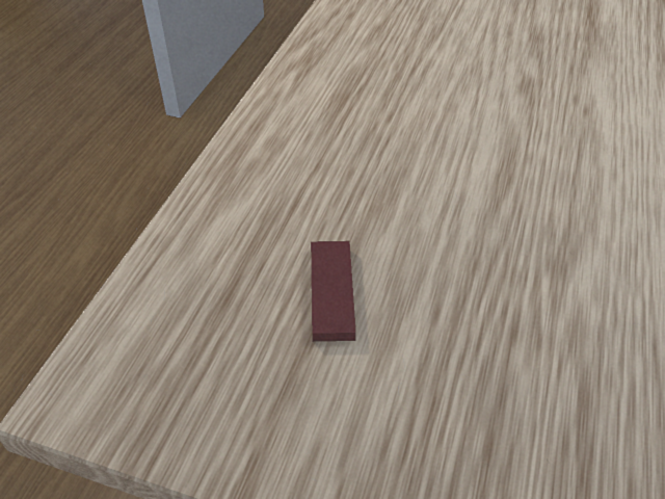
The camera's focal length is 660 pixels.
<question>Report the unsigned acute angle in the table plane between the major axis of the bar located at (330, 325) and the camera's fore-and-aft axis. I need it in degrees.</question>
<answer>2</answer>
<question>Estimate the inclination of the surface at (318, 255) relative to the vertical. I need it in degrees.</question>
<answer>90</answer>
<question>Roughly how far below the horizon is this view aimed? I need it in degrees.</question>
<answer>47</answer>
